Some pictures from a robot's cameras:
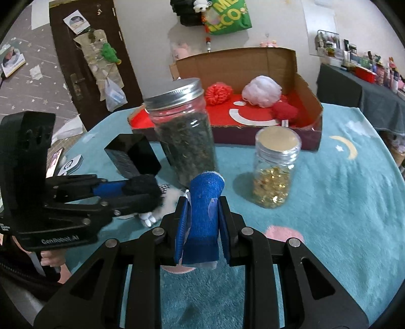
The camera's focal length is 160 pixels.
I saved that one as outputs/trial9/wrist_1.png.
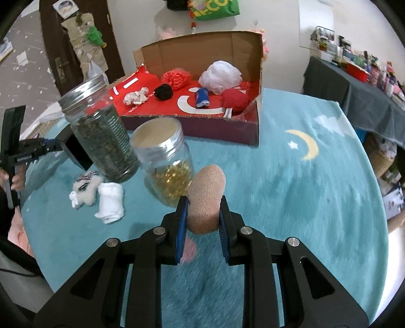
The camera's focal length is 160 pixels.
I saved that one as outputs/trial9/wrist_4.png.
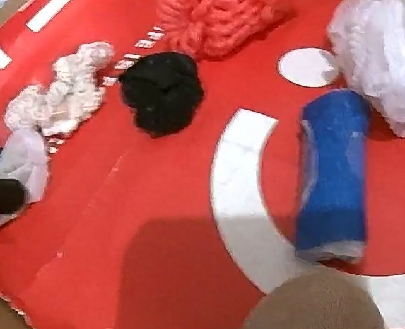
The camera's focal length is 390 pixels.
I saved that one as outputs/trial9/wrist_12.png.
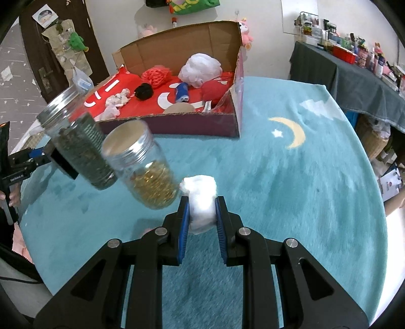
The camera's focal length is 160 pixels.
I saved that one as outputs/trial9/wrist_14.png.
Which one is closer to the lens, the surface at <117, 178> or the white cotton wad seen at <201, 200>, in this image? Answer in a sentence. Of the two, the surface at <117, 178> and the white cotton wad seen at <201, 200>, the one nearest the camera is the white cotton wad seen at <201, 200>.
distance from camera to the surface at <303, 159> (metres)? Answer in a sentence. In this image, the depth of the surface at <303, 159> is roughly 0.15 meters.
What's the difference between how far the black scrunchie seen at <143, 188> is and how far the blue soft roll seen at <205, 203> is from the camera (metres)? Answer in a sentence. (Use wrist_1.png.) Seen from the camera, the black scrunchie seen at <143, 188> lies further off than the blue soft roll seen at <205, 203> by about 0.03 meters.
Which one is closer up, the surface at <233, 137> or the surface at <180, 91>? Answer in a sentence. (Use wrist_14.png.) Of the surface at <233, 137> and the surface at <180, 91>, the camera is closer to the surface at <233, 137>.
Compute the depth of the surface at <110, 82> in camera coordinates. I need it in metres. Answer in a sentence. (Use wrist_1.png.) The camera sees the surface at <110, 82> at a depth of 1.13 meters.
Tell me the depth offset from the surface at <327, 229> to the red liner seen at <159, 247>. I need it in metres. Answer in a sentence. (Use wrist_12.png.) Depth-wise, the red liner seen at <159, 247> exceeds the surface at <327, 229> by 0.03 meters.
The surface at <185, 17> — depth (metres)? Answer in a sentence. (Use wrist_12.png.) Judging by eye, the surface at <185, 17> is 0.20 meters from the camera.
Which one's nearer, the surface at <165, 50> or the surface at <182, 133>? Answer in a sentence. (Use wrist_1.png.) Of the two, the surface at <165, 50> and the surface at <182, 133>, the one nearest the camera is the surface at <182, 133>.
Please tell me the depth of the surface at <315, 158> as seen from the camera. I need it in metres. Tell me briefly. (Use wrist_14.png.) The depth of the surface at <315, 158> is 0.15 meters.
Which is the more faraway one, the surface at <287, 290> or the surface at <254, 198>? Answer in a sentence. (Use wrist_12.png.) Comparing the surface at <287, 290> with the surface at <254, 198>, the object at greater depth is the surface at <254, 198>.
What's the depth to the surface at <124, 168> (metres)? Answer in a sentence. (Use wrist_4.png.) Relative to the camera, the surface at <124, 168> sits at a depth of 0.17 meters.
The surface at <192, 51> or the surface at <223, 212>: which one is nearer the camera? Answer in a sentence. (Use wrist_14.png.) Comparing how far the surface at <192, 51> and the surface at <223, 212> are from the camera, the nearer is the surface at <223, 212>.
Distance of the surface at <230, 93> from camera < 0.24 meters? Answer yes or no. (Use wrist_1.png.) No.
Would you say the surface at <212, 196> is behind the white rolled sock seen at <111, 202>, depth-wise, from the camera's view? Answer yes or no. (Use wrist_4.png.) No.
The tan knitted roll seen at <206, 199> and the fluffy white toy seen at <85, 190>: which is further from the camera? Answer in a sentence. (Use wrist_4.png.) Given the tan knitted roll seen at <206, 199> and the fluffy white toy seen at <85, 190>, the farther one from the lens is the fluffy white toy.
